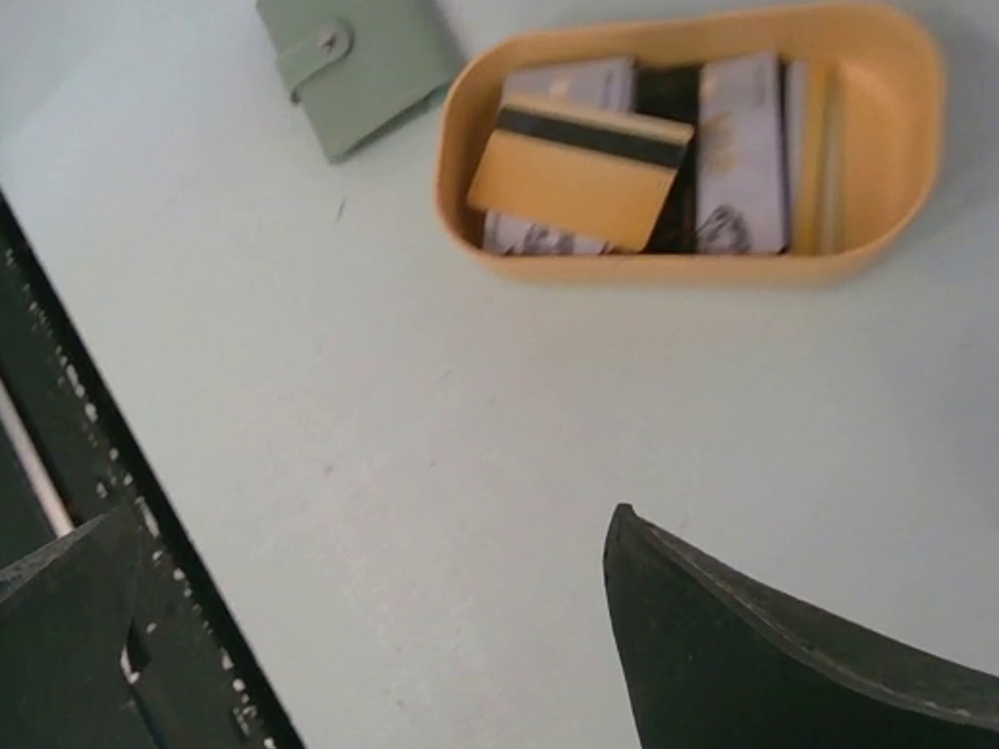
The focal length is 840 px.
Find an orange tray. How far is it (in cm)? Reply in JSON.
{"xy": [861, 39], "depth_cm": 32.0}
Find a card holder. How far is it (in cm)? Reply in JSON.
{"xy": [367, 58], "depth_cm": 41.6}
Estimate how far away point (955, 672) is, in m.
0.083
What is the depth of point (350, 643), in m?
0.405
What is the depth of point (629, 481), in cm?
36.3
